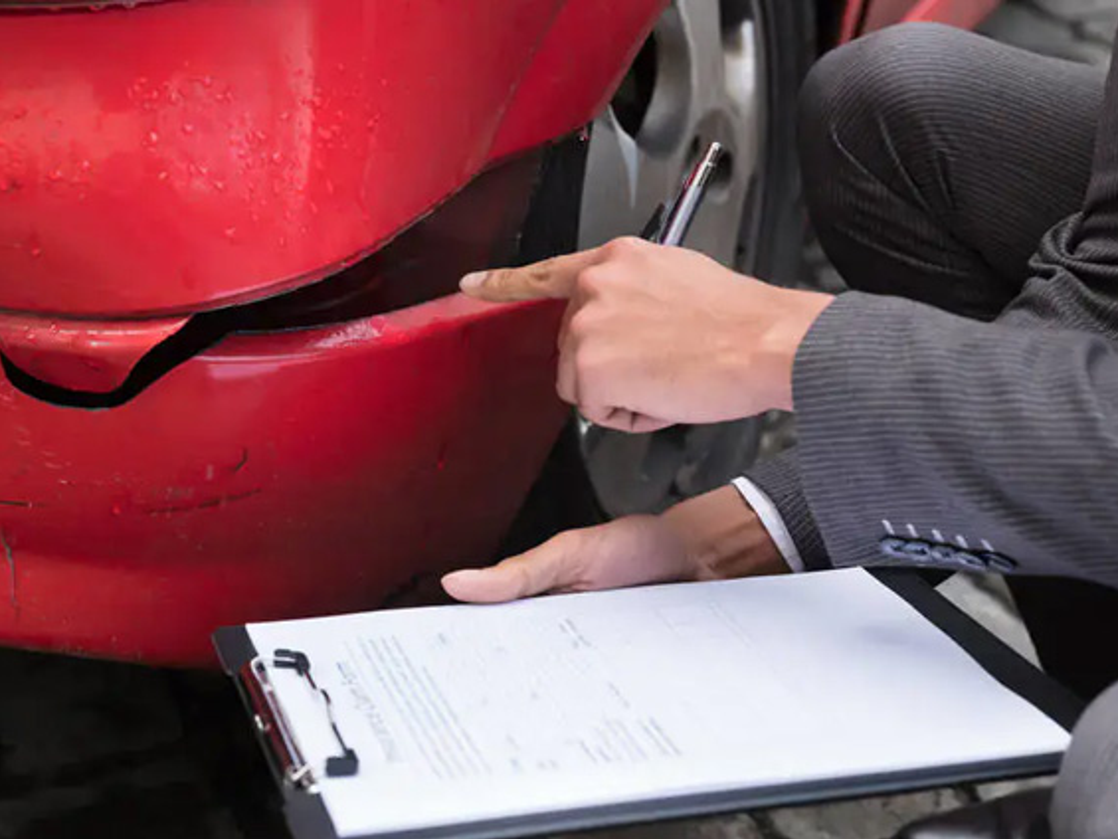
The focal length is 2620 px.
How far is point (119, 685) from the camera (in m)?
1.409
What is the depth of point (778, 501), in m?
1.188
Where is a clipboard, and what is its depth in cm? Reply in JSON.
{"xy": [529, 826], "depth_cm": 95.2}
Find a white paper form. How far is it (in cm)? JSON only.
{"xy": [640, 701], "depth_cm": 103.4}
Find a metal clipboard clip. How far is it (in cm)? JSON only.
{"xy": [281, 727], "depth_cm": 99.2}
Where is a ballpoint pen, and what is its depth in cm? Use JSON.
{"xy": [683, 200], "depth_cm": 116.5}
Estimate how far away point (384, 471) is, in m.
1.155
